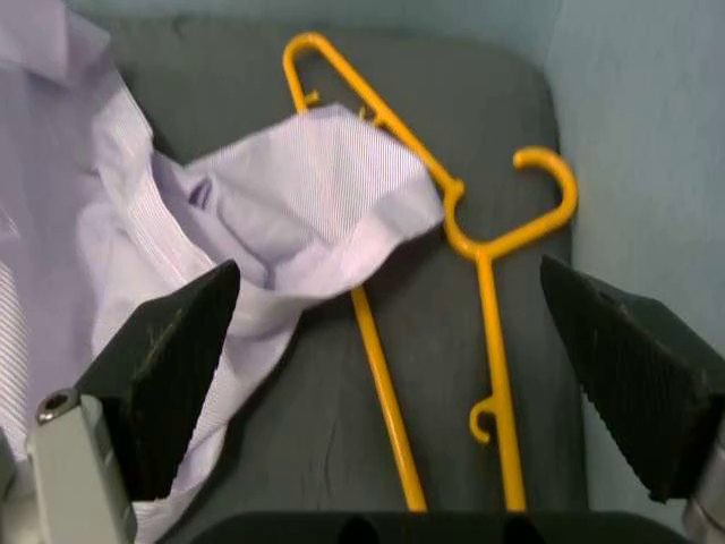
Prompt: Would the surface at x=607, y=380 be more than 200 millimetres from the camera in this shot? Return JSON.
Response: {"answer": false}

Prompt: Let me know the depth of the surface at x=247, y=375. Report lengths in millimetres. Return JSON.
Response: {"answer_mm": 251}

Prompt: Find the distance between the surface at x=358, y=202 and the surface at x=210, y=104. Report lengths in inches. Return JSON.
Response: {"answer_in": 8.1}

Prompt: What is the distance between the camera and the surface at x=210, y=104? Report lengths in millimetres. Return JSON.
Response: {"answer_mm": 388}

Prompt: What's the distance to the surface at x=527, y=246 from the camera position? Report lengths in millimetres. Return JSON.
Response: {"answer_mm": 300}

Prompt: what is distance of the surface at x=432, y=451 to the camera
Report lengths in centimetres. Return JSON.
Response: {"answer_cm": 24.7}

